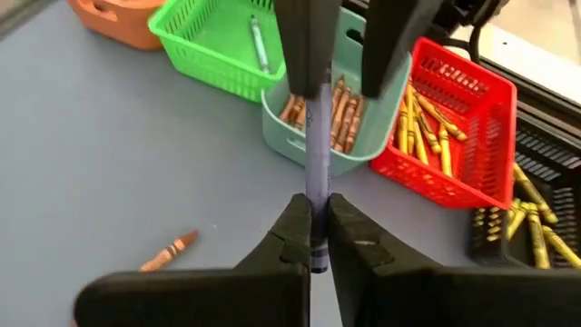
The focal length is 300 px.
How much distance lies between pixel (x=391, y=197) and the blue crayon @ (x=315, y=145), point to point? Report lengths in centimeters. -> Approximately 20.3 cm
Can you tell me whether pixel (x=201, y=44) or the blue crayon @ (x=315, y=145) is closer to the camera? -> The blue crayon @ (x=315, y=145)
the depth at pixel (x=270, y=186)? Report lengths in centimeters. -> Approximately 25.6 cm
